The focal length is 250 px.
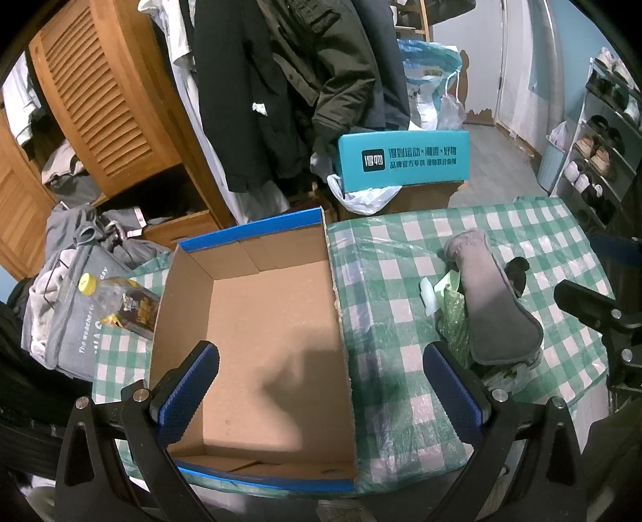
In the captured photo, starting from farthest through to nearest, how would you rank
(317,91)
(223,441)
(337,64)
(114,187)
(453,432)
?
(114,187) → (317,91) → (337,64) → (223,441) → (453,432)

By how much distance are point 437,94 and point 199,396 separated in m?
0.68

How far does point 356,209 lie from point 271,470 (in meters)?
0.53

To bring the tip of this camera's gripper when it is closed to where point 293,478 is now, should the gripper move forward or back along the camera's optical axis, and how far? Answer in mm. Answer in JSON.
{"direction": "forward", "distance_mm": 31}

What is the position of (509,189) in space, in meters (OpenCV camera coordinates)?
(0.968, -0.414, 0.928)

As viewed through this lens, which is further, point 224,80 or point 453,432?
point 224,80

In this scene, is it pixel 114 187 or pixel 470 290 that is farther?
pixel 114 187

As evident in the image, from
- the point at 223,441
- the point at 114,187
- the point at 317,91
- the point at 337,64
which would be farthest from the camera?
the point at 114,187

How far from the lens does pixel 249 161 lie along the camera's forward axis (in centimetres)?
52.5

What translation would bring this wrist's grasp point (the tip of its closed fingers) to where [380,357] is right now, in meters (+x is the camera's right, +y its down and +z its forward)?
(0.076, 0.074, 0.158)

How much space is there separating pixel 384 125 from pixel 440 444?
61.5cm

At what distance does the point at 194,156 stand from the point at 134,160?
0.20 meters

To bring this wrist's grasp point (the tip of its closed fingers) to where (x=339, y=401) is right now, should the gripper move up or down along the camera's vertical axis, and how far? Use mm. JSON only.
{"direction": "down", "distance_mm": 129}

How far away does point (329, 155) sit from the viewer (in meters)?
0.51

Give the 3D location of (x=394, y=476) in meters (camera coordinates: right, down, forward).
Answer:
(0.086, 0.237, 0.200)

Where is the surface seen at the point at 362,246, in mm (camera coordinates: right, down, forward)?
(68, -37, 383)

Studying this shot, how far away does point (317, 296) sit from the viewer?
36.1cm

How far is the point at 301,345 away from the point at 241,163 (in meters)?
0.44

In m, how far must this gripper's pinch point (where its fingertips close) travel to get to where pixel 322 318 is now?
0.21

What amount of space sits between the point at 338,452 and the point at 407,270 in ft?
0.91

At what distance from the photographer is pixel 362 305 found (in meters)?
0.33

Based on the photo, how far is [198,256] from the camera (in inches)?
13.90

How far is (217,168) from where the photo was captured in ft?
1.97

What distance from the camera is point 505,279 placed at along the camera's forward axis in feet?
0.89

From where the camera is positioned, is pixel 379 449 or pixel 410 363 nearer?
pixel 379 449

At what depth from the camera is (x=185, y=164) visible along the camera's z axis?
0.60 m

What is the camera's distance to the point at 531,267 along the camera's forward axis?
0.33 meters
